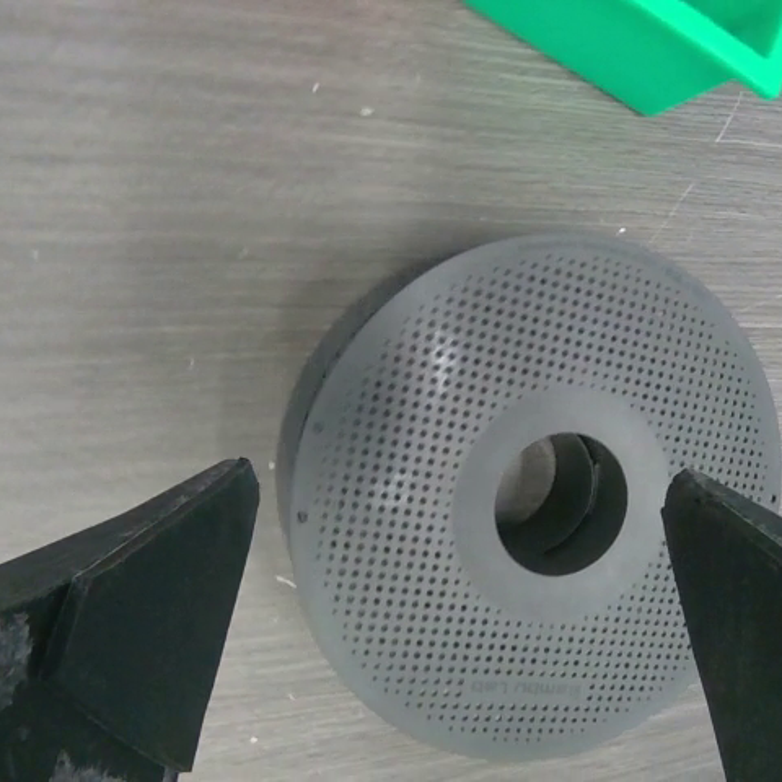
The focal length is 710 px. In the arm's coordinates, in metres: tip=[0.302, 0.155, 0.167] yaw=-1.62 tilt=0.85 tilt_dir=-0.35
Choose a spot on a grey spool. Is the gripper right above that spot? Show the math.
Grey spool: pixel (553, 338)
Going straight down, the gripper lands at: (373, 435)
Offset right in the image: about 0.064 m
Offset up in the image: about 0.033 m
Image right, in the arm's axes = (cos(yaw), sin(yaw)) = (cos(-1.62), sin(-1.62)) = (-0.049, -0.999)
Image up, in the arm's axes = (-sin(yaw), cos(yaw)) = (0.999, -0.049)
Move = offset right * image right + offset up * image up = 0.064 * (-0.049, -0.999) + 0.033 * (0.999, -0.049) = (0.030, -0.066) m
Goal = tip + move = (0.302, 0.155) + (0.030, -0.066) = (0.332, 0.089) m
Distance to move = sqrt(0.030^2 + (-0.066)^2) = 0.072 m
Lined up (within 0.02 m)? 0.072 >= 0.02, so no
